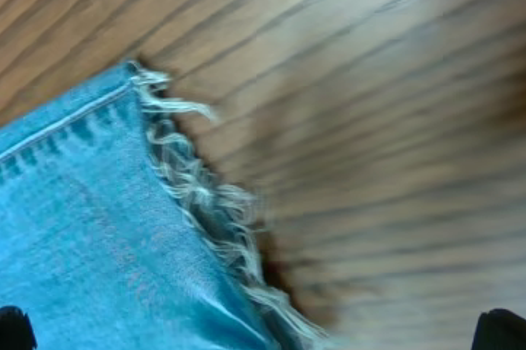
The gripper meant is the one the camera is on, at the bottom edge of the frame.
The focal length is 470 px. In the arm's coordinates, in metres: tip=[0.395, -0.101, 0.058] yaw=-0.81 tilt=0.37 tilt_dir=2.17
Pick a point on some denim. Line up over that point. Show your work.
Denim: at (76, 225)
Spot straight below the gripper: (328, 197)
Error right in the image ≈ -0.103 m
Error up in the image ≈ -0.029 m
Image right, in the arm's axes = (cos(yaw), sin(yaw)) = (cos(-0.81), sin(-0.81)) = (0.689, -0.724)
Image up, in the arm's axes = (-sin(yaw), cos(yaw)) = (0.724, 0.689)
Move = error right * image right + error up * image up = -0.103 * (0.689, -0.724) + (-0.029) * (0.724, 0.689) = (-0.092, 0.055) m
Target = tip + move = (0.395, -0.101) + (-0.092, 0.055) = (0.303, -0.046) m
Distance to move = sqrt((-0.092)^2 + 0.055^2) = 0.107 m
Already lined up (within 0.02 m)? 0.107 >= 0.02, so no
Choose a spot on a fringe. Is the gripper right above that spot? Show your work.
Fringe: at (213, 200)
Spot straight below the gripper: (328, 197)
Error right in the image ≈ -0.041 m
Error up in the image ≈ -0.008 m
Image right, in the arm's axes = (cos(yaw), sin(yaw)) = (cos(-0.81), sin(-0.81)) = (0.689, -0.724)
Image up, in the arm's axes = (-sin(yaw), cos(yaw)) = (0.724, 0.689)
Move = error right * image right + error up * image up = -0.041 * (0.689, -0.724) + (-0.008) * (0.724, 0.689) = (-0.034, 0.024) m
Target = tip + move = (0.395, -0.101) + (-0.034, 0.024) = (0.361, -0.077) m
Distance to move = sqrt((-0.034)^2 + 0.024^2) = 0.042 m
Lined up (within 0.02 m)? 0.042 >= 0.02, so no
